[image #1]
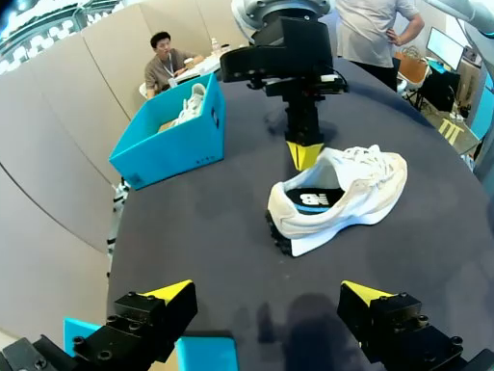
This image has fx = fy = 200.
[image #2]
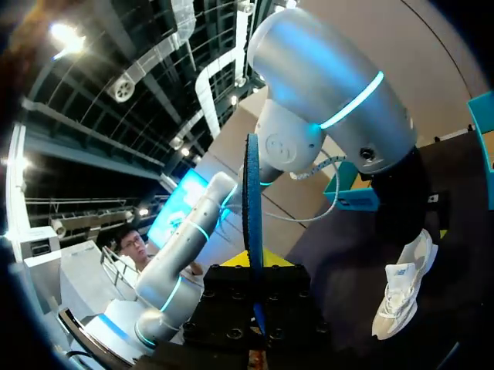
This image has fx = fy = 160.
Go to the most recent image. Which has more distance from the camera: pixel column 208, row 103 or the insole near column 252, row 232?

pixel column 208, row 103

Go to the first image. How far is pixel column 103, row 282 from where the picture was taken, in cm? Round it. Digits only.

114

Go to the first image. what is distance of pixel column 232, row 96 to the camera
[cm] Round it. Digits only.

78

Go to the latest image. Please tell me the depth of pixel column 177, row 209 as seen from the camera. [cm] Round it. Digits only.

166

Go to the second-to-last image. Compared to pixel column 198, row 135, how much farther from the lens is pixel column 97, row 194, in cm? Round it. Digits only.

107

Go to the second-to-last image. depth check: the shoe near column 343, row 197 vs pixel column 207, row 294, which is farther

pixel column 207, row 294

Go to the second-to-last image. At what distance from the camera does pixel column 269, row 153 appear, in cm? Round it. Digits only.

49

